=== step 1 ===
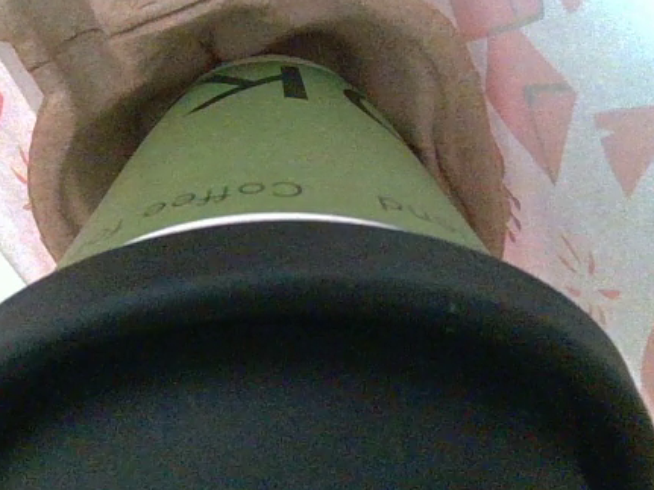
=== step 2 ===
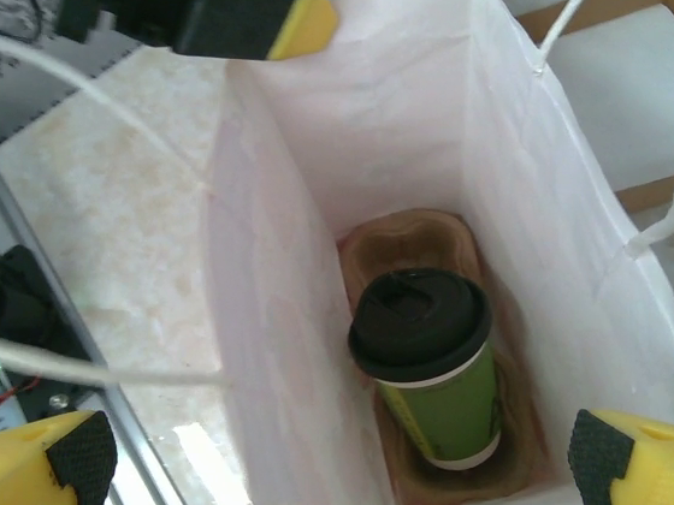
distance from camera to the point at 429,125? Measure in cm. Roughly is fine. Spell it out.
Twenty-nine centimetres.
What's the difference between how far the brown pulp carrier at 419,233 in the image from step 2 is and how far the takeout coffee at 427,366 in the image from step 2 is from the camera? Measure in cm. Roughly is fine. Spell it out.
Thirteen centimetres.
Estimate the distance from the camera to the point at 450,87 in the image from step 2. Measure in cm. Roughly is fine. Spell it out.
Twenty-seven centimetres.
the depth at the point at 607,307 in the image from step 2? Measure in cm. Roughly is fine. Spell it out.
Seventeen centimetres.
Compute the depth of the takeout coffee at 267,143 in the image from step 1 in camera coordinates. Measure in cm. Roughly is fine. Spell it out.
Eight centimetres.
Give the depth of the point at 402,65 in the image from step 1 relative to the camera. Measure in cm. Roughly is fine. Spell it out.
Thirteen centimetres.
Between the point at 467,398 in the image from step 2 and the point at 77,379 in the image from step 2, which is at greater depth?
The point at 77,379 in the image from step 2.
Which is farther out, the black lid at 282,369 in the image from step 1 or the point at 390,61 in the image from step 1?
The point at 390,61 in the image from step 1.
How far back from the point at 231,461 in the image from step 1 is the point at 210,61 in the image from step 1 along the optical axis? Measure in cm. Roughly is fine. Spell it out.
Eight centimetres.
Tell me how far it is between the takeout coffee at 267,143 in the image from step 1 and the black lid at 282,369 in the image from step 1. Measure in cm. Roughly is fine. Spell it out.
Four centimetres.
